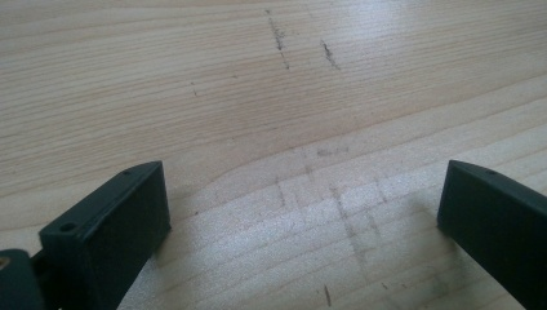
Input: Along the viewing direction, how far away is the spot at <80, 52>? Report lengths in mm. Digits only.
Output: 133
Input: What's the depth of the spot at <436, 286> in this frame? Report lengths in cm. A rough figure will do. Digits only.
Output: 9
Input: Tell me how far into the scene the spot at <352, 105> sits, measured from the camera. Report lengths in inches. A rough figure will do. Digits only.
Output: 5
